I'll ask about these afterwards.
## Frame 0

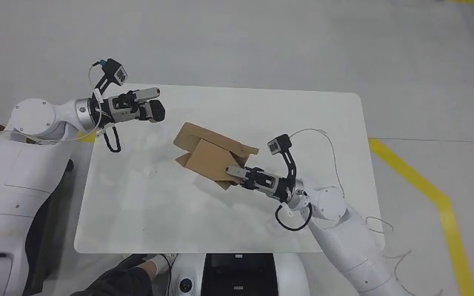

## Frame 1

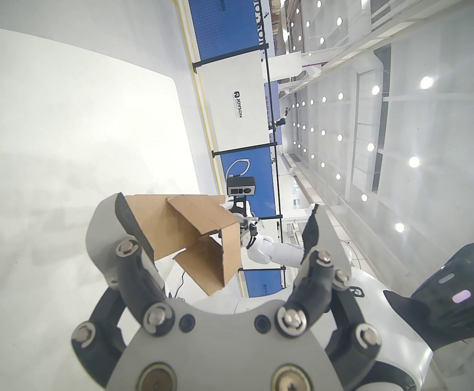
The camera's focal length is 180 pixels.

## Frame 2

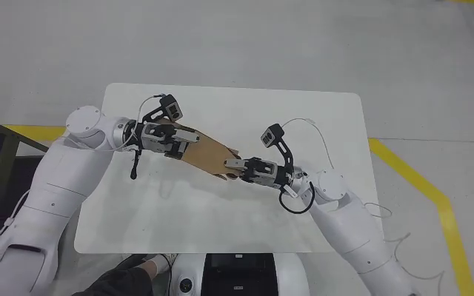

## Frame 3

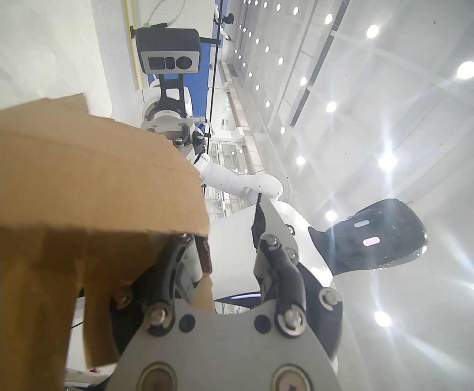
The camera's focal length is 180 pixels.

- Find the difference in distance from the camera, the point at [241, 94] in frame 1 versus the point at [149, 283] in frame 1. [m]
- 2.78 m.
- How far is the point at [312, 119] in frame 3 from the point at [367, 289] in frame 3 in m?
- 3.79 m.
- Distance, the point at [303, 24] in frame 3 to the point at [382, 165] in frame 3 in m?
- 3.90 m.
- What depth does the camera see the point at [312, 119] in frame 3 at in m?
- 4.25 m.
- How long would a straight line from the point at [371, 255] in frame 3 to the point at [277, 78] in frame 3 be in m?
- 6.27 m.
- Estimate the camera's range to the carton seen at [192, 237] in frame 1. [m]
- 0.31 m.
